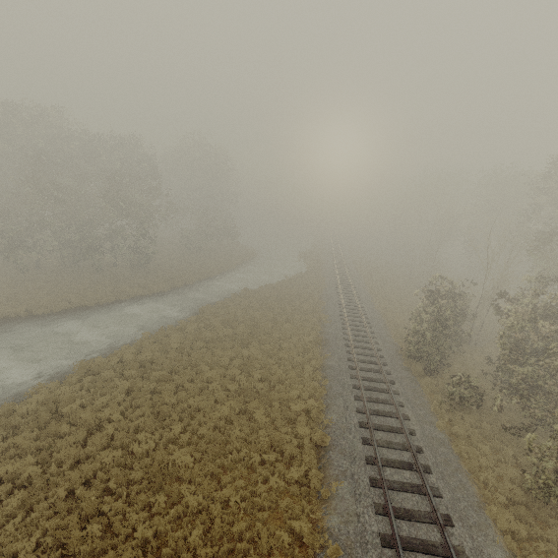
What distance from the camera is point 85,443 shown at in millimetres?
13230

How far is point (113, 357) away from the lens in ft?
60.0

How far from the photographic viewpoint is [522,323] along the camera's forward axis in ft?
46.5

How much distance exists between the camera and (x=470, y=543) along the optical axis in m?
9.81

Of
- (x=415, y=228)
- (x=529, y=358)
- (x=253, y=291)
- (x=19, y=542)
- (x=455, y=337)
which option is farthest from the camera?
(x=415, y=228)

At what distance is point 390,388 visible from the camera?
55.9 ft

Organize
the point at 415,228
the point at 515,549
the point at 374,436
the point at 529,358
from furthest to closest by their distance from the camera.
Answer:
the point at 415,228 → the point at 529,358 → the point at 374,436 → the point at 515,549

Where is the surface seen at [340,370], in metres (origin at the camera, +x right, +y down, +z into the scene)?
(3.70, 5.48, 19.08)

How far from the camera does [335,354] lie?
21.0m

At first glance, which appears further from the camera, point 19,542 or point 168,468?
point 168,468

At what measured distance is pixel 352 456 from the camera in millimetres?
12817

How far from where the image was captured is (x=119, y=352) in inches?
765

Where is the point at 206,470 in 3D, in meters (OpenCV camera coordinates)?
(-2.61, 6.92, 11.81)

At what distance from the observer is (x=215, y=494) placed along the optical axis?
1119cm

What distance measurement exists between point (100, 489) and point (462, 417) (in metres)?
16.4

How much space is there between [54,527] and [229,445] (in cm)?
577

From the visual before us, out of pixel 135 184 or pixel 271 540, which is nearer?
pixel 271 540

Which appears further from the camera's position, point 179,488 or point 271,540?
point 179,488

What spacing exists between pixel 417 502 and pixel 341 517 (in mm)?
2761
